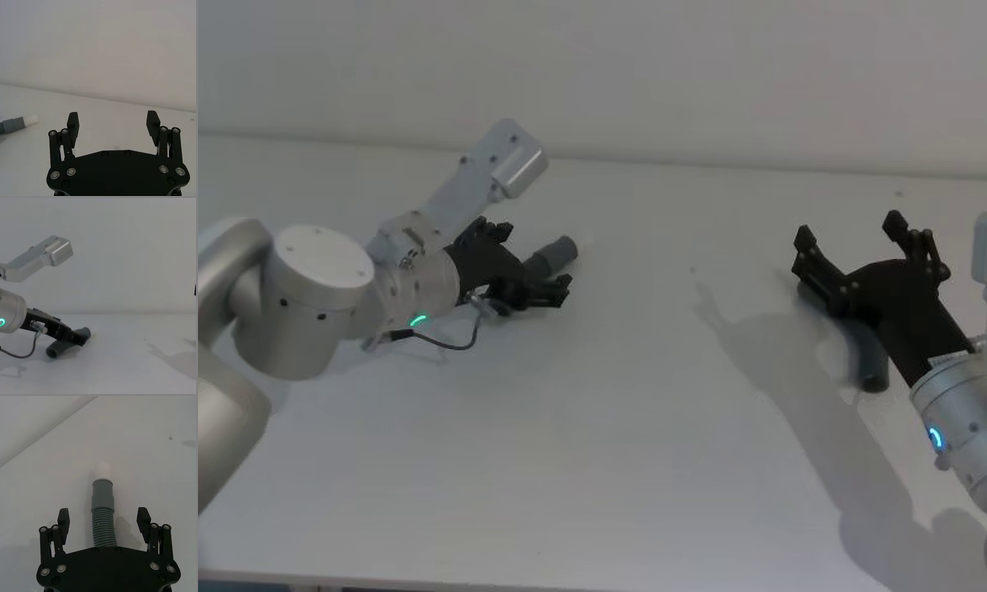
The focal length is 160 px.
**Tell me the distance from the viewpoint to the pale wall at [105, 40].
1) 0.39 m 2) 0.14 m 3) 0.23 m 4) 0.08 m**
1

**How far back from the lens is point [4, 112]?
1) 0.67 m 2) 1.05 m 3) 0.43 m**
3

**Depth to point [131, 86], please.
1) 0.09 m 2) 0.20 m 3) 0.44 m**
3

**Figure out the depth difference between point [91, 95] and the closer point [169, 73]
1) 0.07 m 2) 0.05 m 3) 0.10 m**
3

**Estimate the camera's range to point [37, 114].
1) 0.42 m 2) 0.25 m**
1

**Find the distance between point [55, 51] and the camera.
1) 0.45 m 2) 0.28 m**
1

**Give me the depth of point [142, 71].
1) 1.47 m 2) 0.77 m 3) 0.40 m**
3

**Measure point [4, 112] to the pale wall at [105, 40], straight line.
1) 0.32 m 2) 0.60 m 3) 1.12 m 4) 2.11 m**
1

